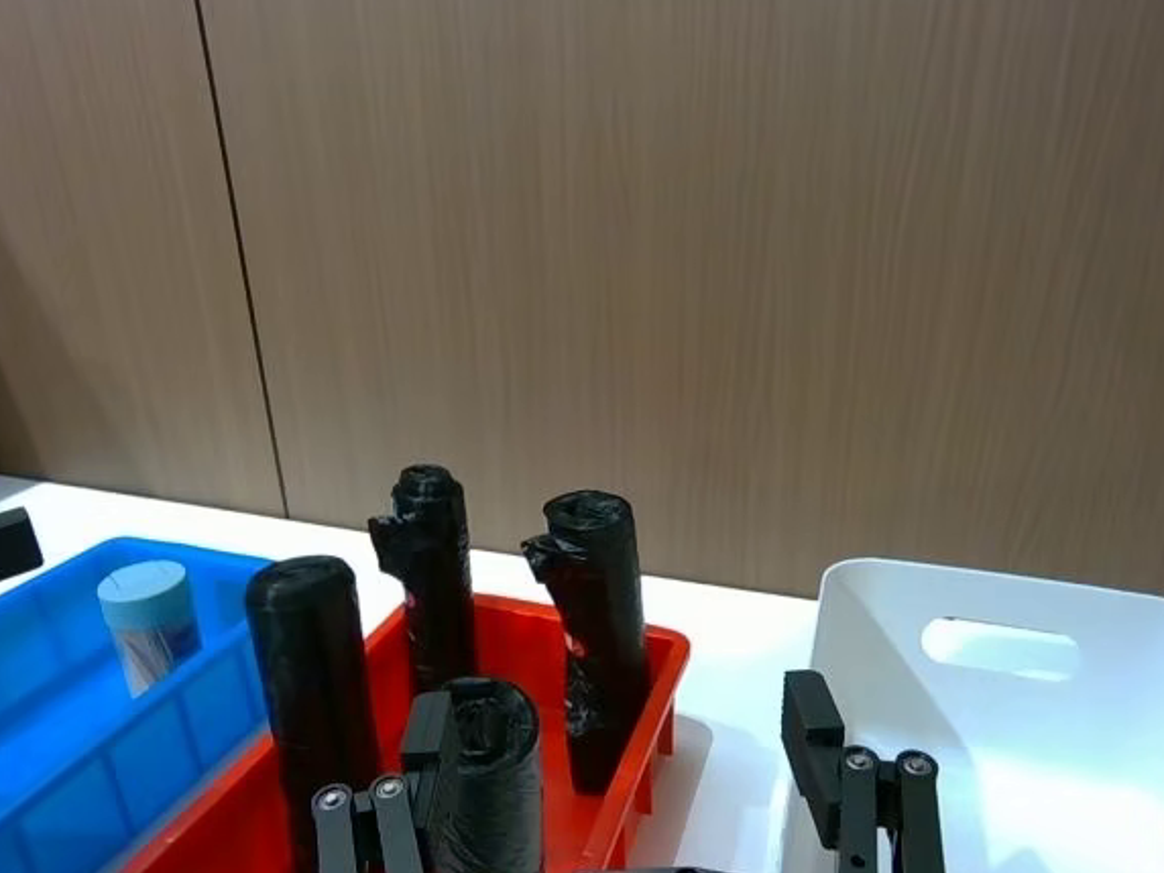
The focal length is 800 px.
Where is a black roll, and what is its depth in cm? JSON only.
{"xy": [304, 615], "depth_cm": 32.7}
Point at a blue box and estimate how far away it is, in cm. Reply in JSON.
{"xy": [68, 764], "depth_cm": 36.3}
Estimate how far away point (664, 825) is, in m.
0.421
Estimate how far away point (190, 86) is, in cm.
62.5
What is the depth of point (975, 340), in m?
0.526
